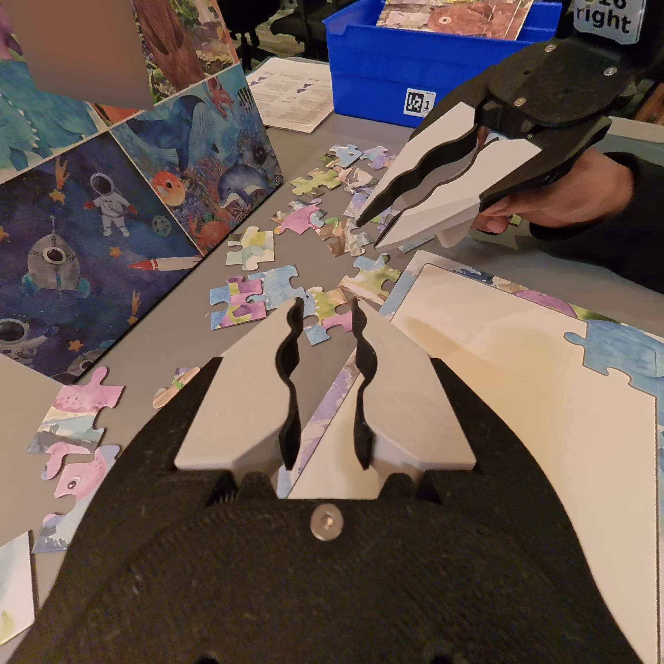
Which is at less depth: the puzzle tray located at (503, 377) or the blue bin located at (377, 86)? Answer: Closer: the puzzle tray
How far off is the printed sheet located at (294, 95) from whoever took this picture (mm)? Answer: Maybe 487 mm.
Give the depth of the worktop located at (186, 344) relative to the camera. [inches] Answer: It's about 8.9 in away.
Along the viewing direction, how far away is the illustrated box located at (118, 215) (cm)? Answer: About 21.0 cm from the camera.
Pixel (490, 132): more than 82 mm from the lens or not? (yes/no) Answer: Yes
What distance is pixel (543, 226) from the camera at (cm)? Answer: Pixel (543, 226) sits about 23.9 cm away.
